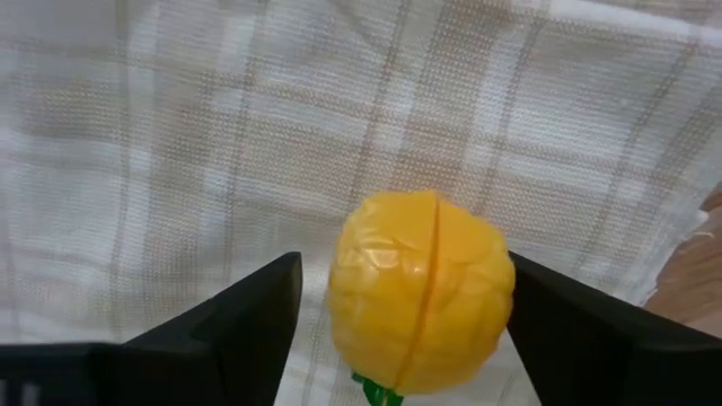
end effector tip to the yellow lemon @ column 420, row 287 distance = 0.030 meters
